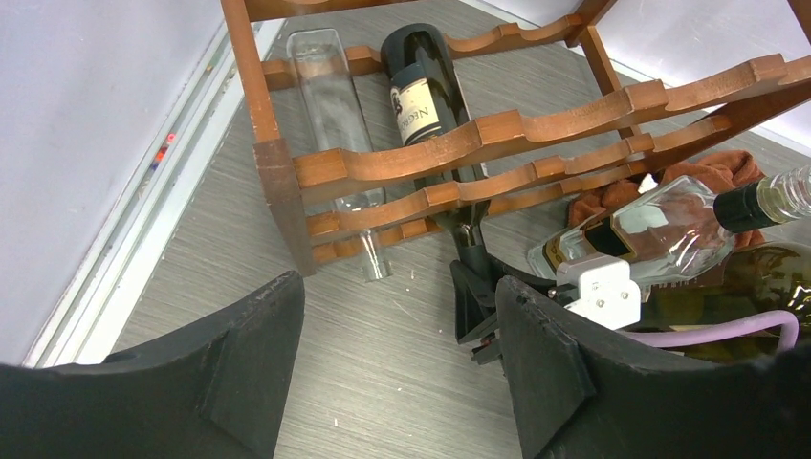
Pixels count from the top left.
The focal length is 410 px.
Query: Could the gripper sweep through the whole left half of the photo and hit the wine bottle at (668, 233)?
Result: No.
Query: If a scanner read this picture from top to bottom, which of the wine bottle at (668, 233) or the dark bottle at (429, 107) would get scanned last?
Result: The wine bottle.
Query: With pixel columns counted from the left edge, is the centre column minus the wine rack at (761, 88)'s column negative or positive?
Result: Negative.
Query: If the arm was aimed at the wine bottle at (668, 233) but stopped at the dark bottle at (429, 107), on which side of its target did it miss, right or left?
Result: Left.
